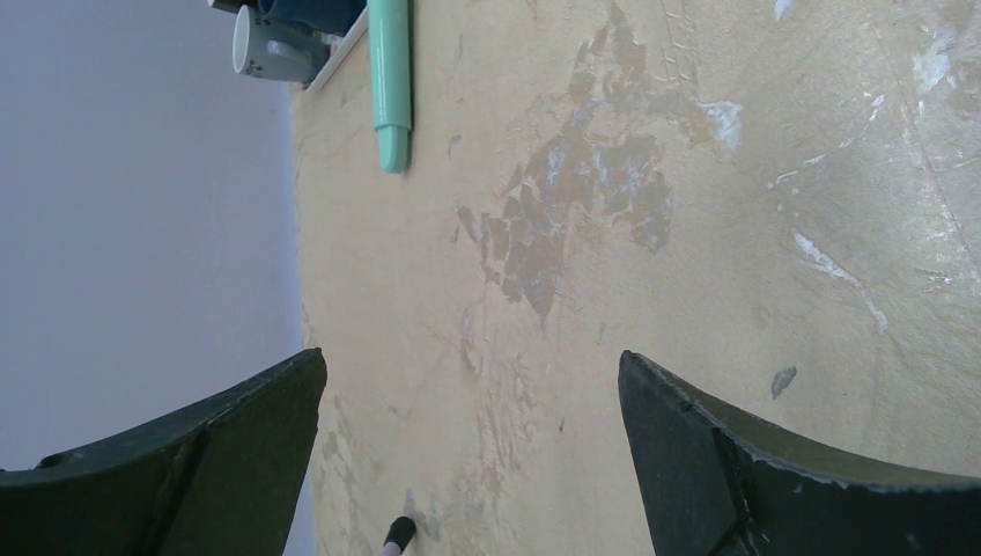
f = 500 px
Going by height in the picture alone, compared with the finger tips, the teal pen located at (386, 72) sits higher.
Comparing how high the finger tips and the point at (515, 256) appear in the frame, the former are lower.
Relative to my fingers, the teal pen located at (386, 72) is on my left.
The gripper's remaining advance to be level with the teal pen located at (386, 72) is 32 centimetres.
